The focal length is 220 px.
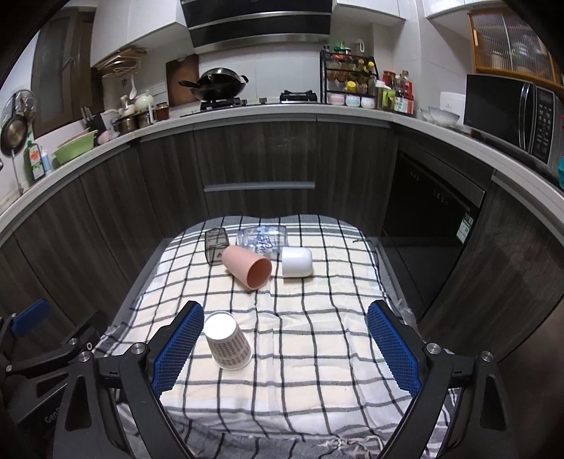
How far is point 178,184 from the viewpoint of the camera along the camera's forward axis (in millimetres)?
1065

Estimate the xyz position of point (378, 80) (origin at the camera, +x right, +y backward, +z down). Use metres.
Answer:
(0.541, -0.919, -0.947)

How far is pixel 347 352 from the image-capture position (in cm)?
33.3

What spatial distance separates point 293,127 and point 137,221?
962mm

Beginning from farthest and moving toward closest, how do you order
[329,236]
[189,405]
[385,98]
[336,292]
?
1. [385,98]
2. [329,236]
3. [336,292]
4. [189,405]

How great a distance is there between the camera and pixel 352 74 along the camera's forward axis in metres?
0.981

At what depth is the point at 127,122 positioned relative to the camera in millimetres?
1093

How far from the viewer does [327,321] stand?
391 mm

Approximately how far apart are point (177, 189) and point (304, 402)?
1.171 m

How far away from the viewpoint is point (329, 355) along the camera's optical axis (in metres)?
0.333

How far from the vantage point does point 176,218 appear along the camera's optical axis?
120.4cm

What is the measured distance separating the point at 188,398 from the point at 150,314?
0.710 feet

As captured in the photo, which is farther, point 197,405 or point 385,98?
point 385,98

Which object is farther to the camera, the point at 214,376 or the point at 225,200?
the point at 225,200

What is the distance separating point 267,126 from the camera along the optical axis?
2.903 feet

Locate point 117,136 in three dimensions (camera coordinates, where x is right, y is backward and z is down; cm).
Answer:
(-115.7, -102.8, -73.6)

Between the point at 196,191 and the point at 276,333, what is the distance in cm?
96.9

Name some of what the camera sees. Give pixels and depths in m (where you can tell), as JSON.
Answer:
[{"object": "counter", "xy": [268, 113], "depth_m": 0.834}, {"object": "microwave", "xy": [511, 113]}, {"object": "cloth-covered table", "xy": [318, 352], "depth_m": 0.339}]
